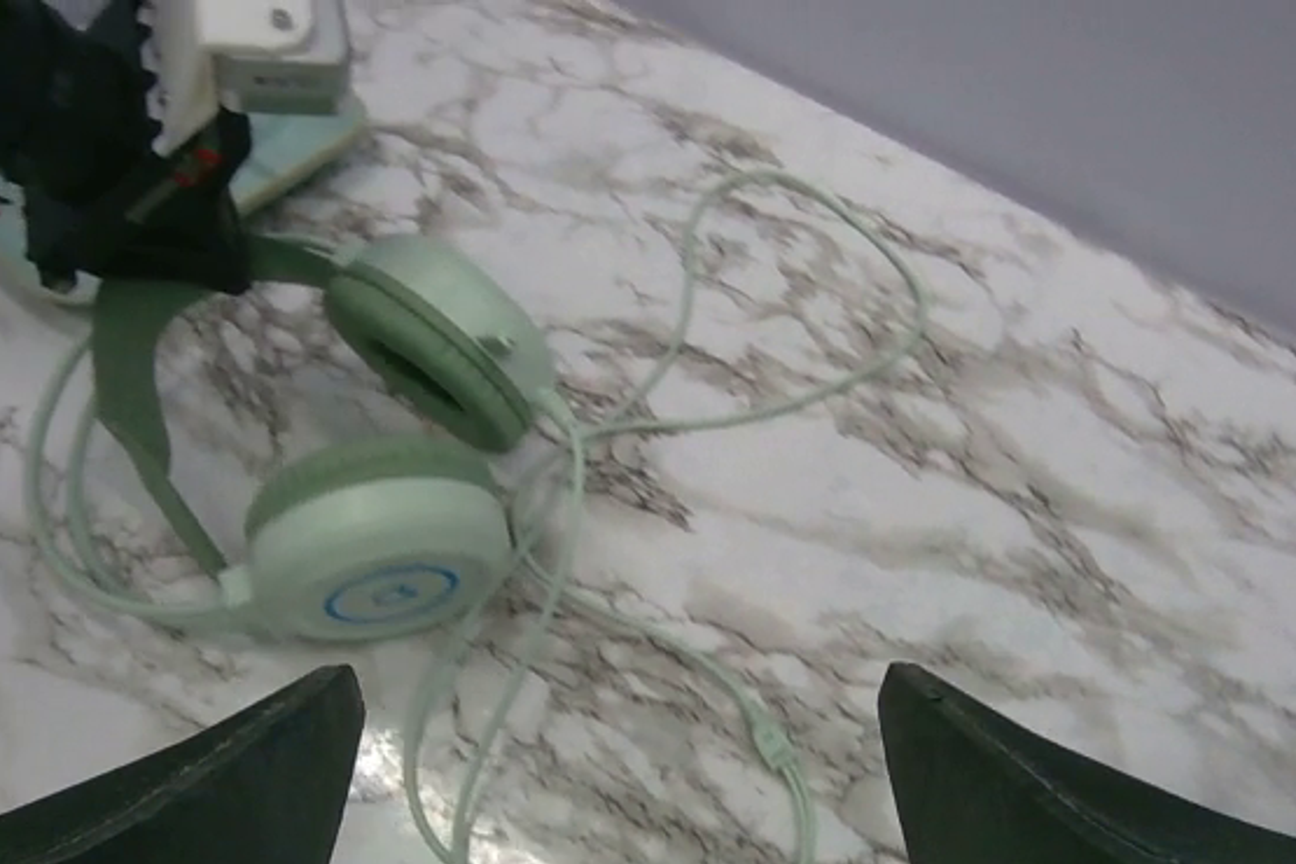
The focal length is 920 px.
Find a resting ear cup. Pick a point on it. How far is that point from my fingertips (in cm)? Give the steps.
Where the fingertips would meet: pixel (615, 686), depth: about 14.9 cm
Resting ear cup: pixel (379, 538), depth: about 29.7 cm
Ahead = object depth - fingertip depth = 29.7 - 14.9 = 14.8 cm
Right of the fingertips: about -8.3 cm
Down from the fingertips: about -2.8 cm
Straight-line distance = sqrt(ahead^2 + right^2 + down^2) = sqrt(14.8^2 + (-8.3)^2 + (-2.8)^2) = 17.2 cm
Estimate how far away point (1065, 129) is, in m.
0.534
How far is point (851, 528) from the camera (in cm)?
44.4
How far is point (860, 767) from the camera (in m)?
0.385
